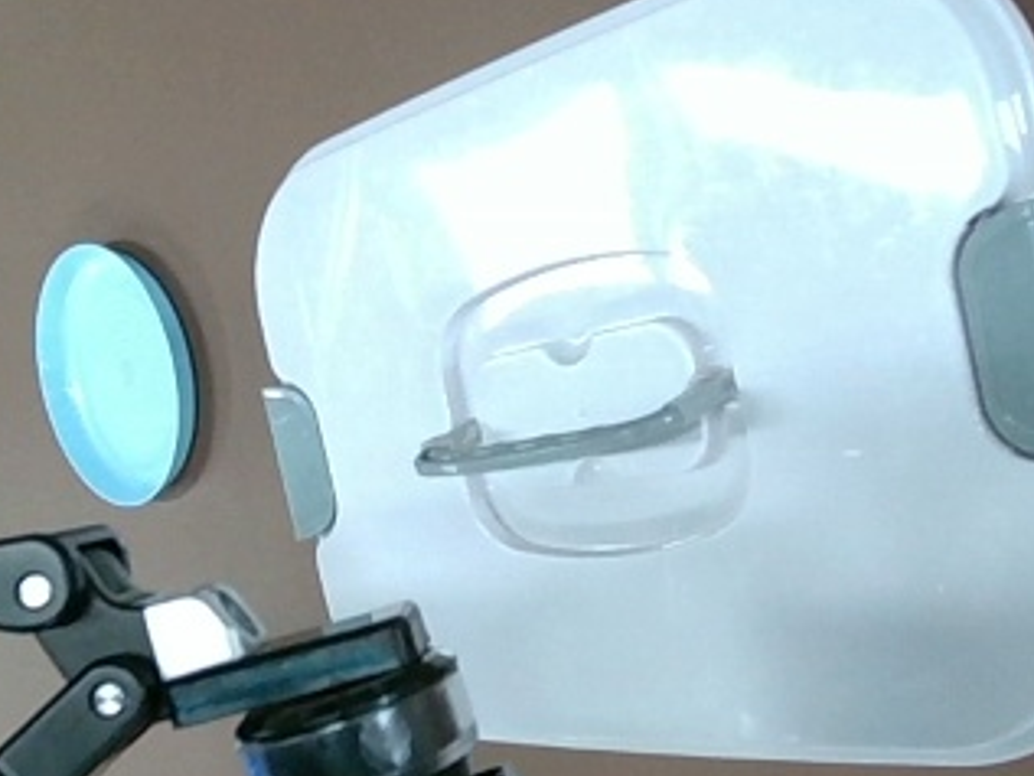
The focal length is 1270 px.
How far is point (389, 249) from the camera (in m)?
0.472
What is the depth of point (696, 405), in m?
0.393
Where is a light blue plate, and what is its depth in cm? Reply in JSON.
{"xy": [109, 337], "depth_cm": 88.9}
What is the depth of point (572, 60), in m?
0.399
